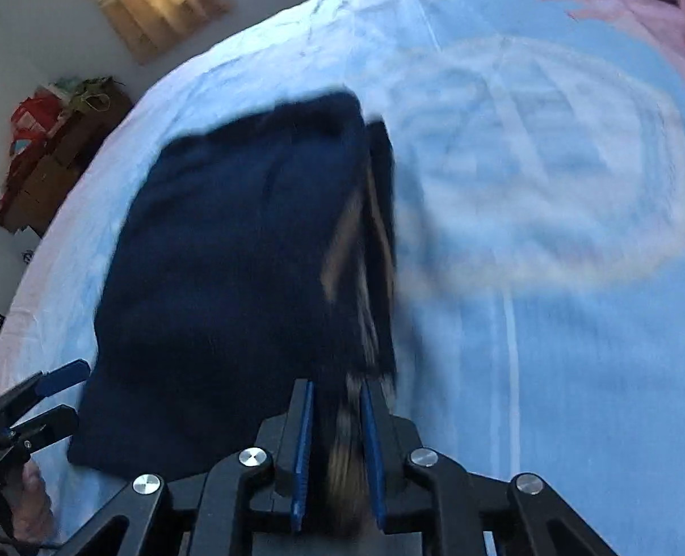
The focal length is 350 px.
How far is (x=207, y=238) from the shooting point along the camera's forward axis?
19.3 centimetres

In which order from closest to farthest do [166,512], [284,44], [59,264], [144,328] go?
[166,512], [144,328], [59,264], [284,44]

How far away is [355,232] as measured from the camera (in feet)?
0.536

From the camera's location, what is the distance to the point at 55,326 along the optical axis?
1.194ft

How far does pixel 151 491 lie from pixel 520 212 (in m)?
0.209

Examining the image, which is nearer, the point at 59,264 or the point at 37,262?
the point at 59,264

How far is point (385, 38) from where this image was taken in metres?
0.392

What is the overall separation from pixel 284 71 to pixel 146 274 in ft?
1.306

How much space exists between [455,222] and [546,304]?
0.244ft

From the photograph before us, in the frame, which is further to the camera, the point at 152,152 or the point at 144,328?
the point at 152,152

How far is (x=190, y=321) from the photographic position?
16.6cm

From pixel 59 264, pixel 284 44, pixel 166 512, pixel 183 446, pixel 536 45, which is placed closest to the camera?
pixel 166 512

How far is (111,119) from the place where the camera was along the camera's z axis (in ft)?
5.841

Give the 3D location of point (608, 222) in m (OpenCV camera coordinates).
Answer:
(0.148, -0.034, 0.153)

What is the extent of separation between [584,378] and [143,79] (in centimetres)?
261.2

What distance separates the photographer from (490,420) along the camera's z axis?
0.412ft

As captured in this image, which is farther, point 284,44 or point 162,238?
point 284,44

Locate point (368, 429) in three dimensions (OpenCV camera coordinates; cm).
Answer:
(0.7, 4.2, 9.1)

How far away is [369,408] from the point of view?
0.328 ft

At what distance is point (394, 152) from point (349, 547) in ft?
0.827

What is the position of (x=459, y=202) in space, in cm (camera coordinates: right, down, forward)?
(7.2, -4.7, 20.4)

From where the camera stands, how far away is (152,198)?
24.3 centimetres

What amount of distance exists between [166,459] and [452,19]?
55.1 cm
